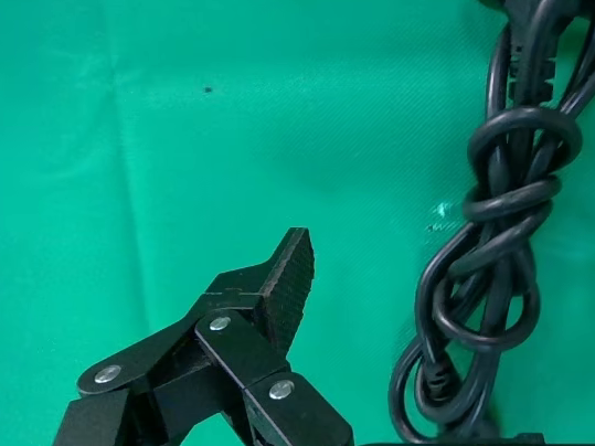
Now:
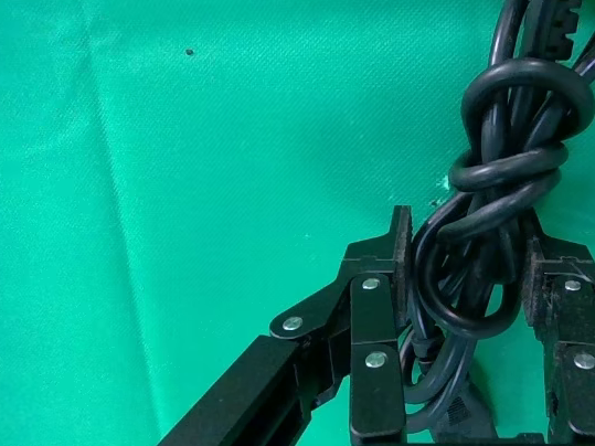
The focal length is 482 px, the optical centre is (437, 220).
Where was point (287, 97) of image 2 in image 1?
[297, 131]
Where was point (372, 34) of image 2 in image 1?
[375, 77]
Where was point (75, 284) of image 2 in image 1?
[90, 302]
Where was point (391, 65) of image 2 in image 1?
[391, 104]
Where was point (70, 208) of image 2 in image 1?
[88, 231]
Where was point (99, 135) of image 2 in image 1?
[120, 164]
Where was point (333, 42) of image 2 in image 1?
[340, 83]
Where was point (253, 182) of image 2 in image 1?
[264, 208]
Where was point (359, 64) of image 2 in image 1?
[363, 103]
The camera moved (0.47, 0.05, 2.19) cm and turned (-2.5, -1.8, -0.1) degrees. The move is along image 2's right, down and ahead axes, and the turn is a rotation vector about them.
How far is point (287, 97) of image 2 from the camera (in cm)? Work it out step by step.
Match in image 1: (297, 131)
Lens distortion: small
Without the rotation = (297, 131) rotated by (2.5, 1.8, 0.1) degrees = (312, 110)
Disparity in x = 312 - 287 = 25 px
Pixels from centre = 312 - 437 = -125 px
Depth = (focal length × move right - pixels from centre × move ahead) / disparity = (482 × 0.47 - (-125) × 2.19) / 25 = (226.54 - (-273.75)) / 25 = 500.29 / 25 = 20.0 cm
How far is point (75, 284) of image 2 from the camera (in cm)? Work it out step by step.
Match in image 1: (90, 302)
Lens distortion: small
Without the rotation = (90, 302) rotated by (2.5, 1.8, 0.1) degrees = (114, 278)
Disparity in x = 114 - 75 = 39 px
Pixels from centre = 114 - 437 = -323 px
Depth = (focal length × move right - pixels from centre × move ahead) / disparity = (482 × 0.47 - (-323) × 2.19) / 39 = (226.54 - (-707.37)) / 39 = 933.91 / 39 = 23.9 cm
